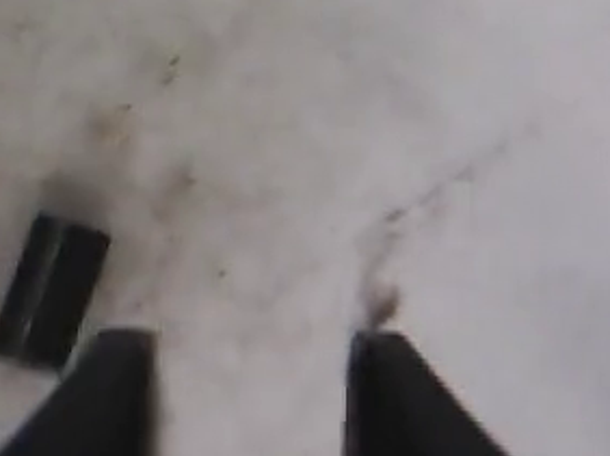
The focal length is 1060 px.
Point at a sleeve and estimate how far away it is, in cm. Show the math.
Position in the image: (50, 290)
Edge pixels: (23, 367), (75, 222)
Span in the image = sqrt((75 - 23)^2 + (367 - 222)^2) = 154 px
Actual span: about 3.4 cm
Distance from the camera = focal length * actual span / span in the image = 1060 * 3.4 / 154 = 23.4 cm
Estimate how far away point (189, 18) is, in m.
0.284
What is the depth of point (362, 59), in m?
0.298
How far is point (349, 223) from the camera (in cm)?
28.8
